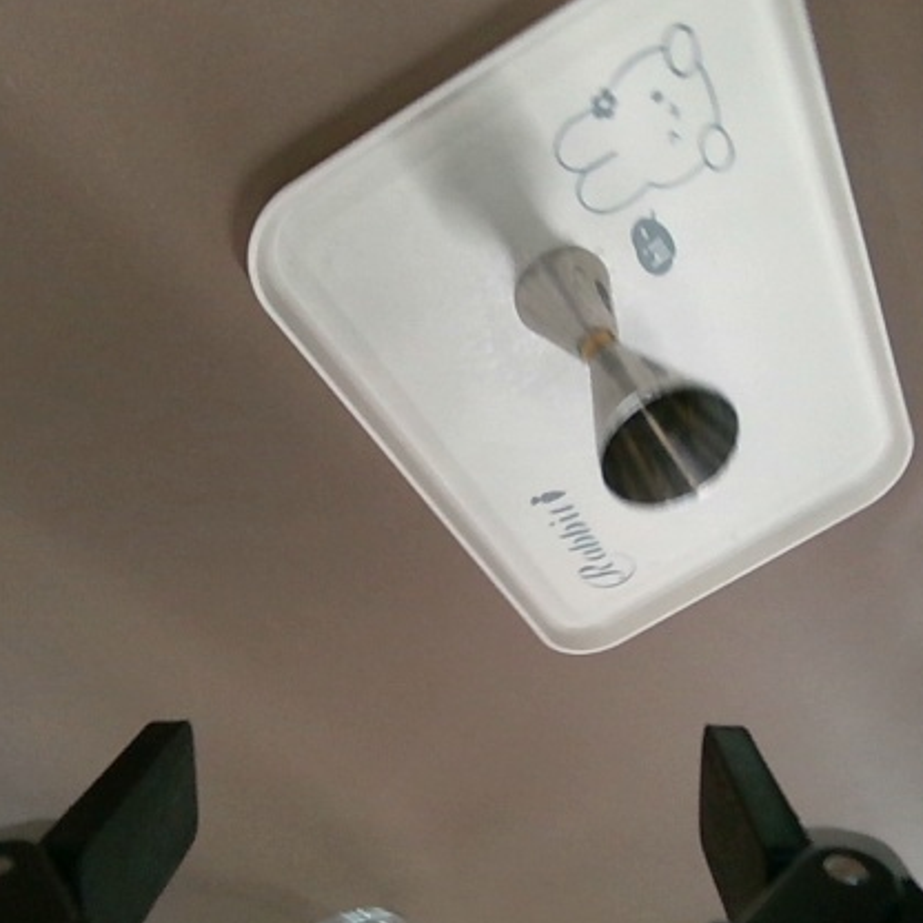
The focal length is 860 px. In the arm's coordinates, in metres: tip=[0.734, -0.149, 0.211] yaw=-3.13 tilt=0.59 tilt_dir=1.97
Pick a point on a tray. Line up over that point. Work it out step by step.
Tray: at (382, 245)
Where the gripper would land: (336, 299)
Error right in the image ≈ 0.019 m
Error up in the image ≈ 0.020 m
Image right, in the arm's axes = (cos(yaw), sin(yaw)) = (cos(-3.13), sin(-3.13)) = (-1.000, -0.012)
Image up, in the arm's axes = (-sin(yaw), cos(yaw)) = (0.012, -1.000)
Move = error right × image right + error up × image up = 0.019 × (-1.000, -0.012) + 0.020 × (0.012, -1.000) = (-0.019, -0.020) m
New position = tip + move = (0.734, -0.149) + (-0.019, -0.020) = (0.715, -0.169) m
Length of the move = √((-0.019)² + (-0.020)²) = 0.028 m
Lined up before the move (within 0.02 m)? 0.028 ≥ 0.02, so no
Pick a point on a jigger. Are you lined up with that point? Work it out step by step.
Jigger: at (620, 364)
Where the gripper would land: (336, 299)
Error right in the image ≈ 0.086 m
Error up in the image ≈ 0.001 m
Image right, in the arm's axes = (cos(yaw), sin(yaw)) = (cos(-3.13), sin(-3.13)) = (-1.000, -0.012)
Image up, in the arm's axes = (-sin(yaw), cos(yaw)) = (0.012, -1.000)
Move = error right × image right + error up × image up = 0.086 × (-1.000, -0.012) + 0.001 × (0.012, -1.000) = (-0.086, -0.002) m
New position = tip + move = (0.734, -0.149) + (-0.086, -0.002) = (0.648, -0.151) m
Length of the move = √((-0.086)² + (-0.002)²) = 0.086 m
Lined up (within 0.02 m)? 0.086 ≥ 0.02, so no
